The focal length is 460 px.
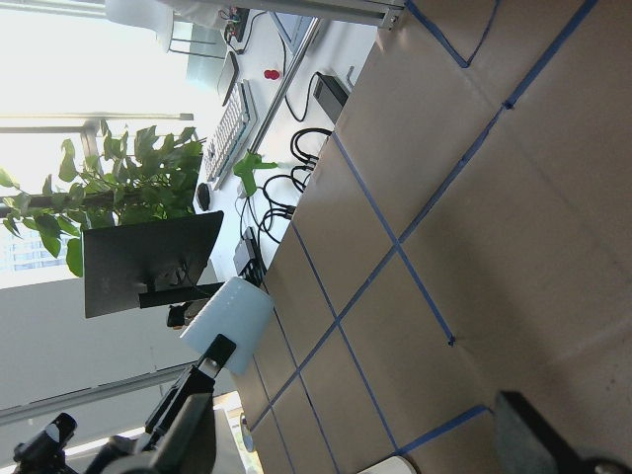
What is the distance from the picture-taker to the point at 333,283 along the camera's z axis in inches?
33.01

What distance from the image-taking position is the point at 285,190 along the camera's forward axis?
3.715 ft

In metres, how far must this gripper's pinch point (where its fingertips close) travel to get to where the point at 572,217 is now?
0.369

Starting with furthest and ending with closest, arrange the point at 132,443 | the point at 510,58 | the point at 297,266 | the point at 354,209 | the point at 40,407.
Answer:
the point at 40,407
the point at 297,266
the point at 354,209
the point at 510,58
the point at 132,443

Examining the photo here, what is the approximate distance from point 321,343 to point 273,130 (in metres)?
0.543

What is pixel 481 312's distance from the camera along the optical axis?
548mm

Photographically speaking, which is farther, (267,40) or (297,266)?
(267,40)

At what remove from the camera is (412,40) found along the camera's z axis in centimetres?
59.1

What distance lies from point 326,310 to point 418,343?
0.828 ft

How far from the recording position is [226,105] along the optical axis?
1337 millimetres

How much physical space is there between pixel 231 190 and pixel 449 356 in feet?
3.281

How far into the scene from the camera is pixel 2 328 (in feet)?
7.622

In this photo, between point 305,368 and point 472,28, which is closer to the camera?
point 472,28

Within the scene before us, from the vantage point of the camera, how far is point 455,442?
0.615 meters

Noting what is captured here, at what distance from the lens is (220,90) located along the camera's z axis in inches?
55.66

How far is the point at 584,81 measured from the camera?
0.413 metres

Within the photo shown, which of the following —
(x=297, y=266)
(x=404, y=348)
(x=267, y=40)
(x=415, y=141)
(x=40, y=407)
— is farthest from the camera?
(x=40, y=407)

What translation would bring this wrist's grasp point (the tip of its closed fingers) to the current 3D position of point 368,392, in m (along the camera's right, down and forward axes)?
(0.075, 0.208, 0.623)

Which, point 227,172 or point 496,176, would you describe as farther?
point 227,172

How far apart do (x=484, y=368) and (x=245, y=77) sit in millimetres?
992

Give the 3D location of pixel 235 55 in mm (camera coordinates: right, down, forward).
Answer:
(-232, -508, 1288)

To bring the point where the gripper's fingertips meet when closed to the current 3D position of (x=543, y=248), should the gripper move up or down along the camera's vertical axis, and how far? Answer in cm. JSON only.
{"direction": "up", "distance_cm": 4.6}

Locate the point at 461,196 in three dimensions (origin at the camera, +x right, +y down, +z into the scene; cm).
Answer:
(17.3, -4.9, 55.3)

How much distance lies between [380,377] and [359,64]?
0.538m

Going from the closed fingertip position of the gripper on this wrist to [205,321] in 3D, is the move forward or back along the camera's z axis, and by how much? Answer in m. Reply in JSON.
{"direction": "forward", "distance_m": 0.339}

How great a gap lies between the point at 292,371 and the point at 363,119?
2.001 feet

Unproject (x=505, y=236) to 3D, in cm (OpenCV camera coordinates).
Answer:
(20.6, -0.1, 50.6)
